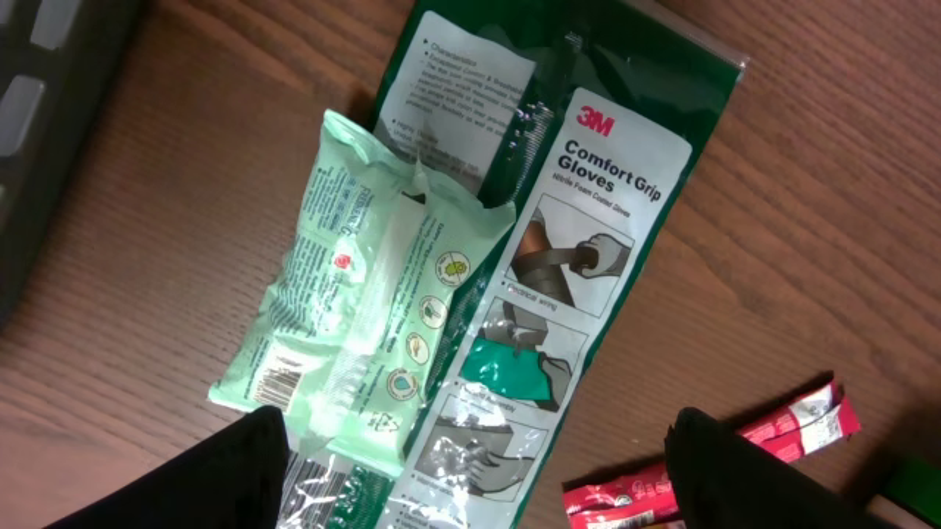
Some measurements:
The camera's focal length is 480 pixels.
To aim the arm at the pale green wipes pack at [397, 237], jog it 27 mm to the left and 5 mm up.
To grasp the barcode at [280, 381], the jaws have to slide left.
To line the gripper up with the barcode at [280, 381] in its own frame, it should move 75 mm to the left and 49 mm down.
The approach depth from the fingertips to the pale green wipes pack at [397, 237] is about 91 mm.
